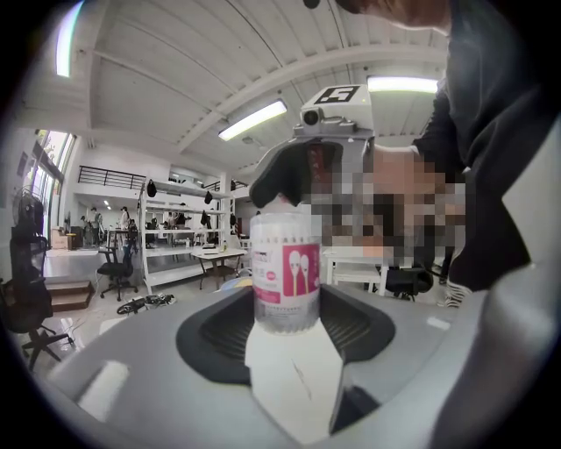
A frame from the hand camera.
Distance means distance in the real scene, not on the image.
Please determine how far apart point (174, 259) and point (200, 266) are.
My estimate is 0.70 meters.
Which is closer to the camera if you compare point (204, 110) and point (174, 259)?
Point (204, 110), I think.
Work out how far point (274, 117) is from point (204, 110).
My estimate is 1.17 meters.
Estimate the distance between the camera and point (200, 266).
About 2.73 meters from the camera.
camera to point (356, 129) distance pls
0.11 meters, roughly.
Depth reading at point (231, 133)?
1.79 meters.
So how far away from us is point (274, 117) in this picture?
Roughly 1.89 meters from the viewpoint.
